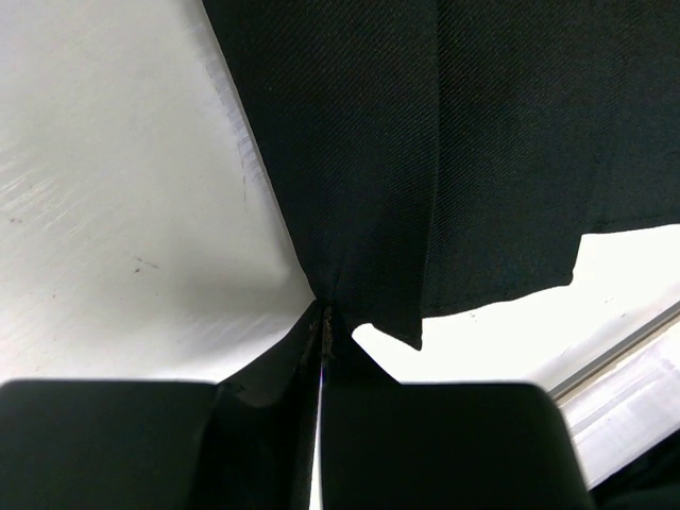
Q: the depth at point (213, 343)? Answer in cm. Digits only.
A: 14.0
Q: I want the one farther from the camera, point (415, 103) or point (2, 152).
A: point (415, 103)
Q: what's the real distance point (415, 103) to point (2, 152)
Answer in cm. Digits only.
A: 9.5
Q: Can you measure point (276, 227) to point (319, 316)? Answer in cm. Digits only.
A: 2.9
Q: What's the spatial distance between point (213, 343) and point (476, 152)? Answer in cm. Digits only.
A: 10.6
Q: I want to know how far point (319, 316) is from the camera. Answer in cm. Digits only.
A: 12.5
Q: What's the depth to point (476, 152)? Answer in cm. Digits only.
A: 12.9
